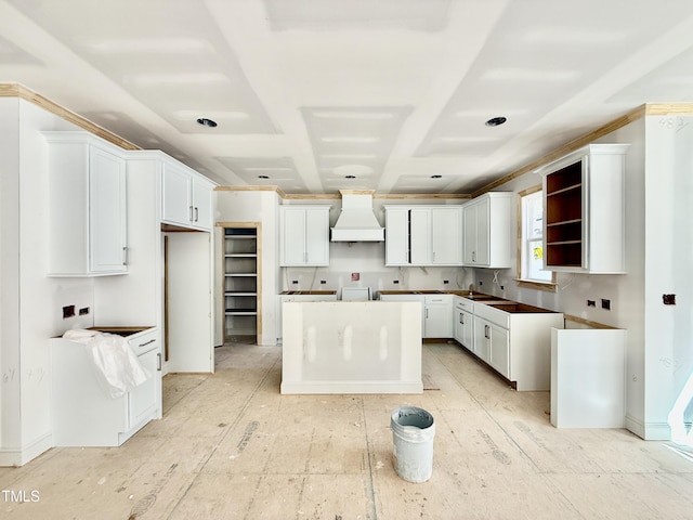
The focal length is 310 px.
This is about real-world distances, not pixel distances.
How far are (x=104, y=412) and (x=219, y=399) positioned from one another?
1021 millimetres

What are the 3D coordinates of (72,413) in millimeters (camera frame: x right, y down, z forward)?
(-2078, 1160, 2367)

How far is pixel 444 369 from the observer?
4.01 metres

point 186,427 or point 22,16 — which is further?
point 186,427

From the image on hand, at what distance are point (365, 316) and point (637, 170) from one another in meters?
2.66

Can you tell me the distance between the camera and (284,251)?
5469 millimetres

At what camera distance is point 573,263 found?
314 centimetres

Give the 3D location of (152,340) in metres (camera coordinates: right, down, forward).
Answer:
(-1.70, 0.70, 2.73)

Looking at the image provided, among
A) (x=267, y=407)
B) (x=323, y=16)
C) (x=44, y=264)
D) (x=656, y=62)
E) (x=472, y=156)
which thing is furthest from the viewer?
(x=472, y=156)

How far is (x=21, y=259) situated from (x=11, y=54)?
1274 mm

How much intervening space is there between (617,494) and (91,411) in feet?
11.9

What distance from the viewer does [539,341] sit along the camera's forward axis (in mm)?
3420

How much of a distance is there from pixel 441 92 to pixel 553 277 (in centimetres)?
256

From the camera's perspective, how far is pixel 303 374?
3.35 meters

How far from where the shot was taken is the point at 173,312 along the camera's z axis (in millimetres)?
3814

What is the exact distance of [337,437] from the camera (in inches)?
98.6

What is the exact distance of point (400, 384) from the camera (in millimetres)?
3320

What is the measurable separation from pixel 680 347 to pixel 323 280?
4.54 meters

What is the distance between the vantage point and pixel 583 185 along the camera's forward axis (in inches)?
107

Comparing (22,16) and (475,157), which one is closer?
(22,16)

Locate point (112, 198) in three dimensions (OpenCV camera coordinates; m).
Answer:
(-1.93, -0.50, 2.57)

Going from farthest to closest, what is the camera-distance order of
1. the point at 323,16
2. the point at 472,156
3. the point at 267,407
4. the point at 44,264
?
the point at 472,156 → the point at 267,407 → the point at 44,264 → the point at 323,16

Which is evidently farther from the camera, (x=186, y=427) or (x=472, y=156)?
(x=472, y=156)
